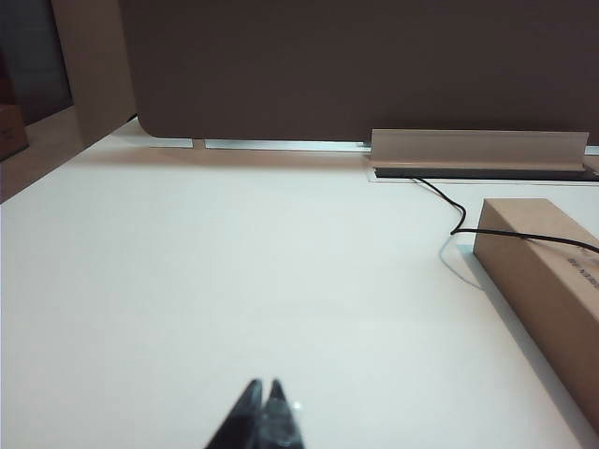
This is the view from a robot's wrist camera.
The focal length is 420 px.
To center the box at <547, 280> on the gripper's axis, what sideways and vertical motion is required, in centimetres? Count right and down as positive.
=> 19.3, 11.7
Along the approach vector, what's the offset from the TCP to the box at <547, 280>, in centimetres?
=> 20.5
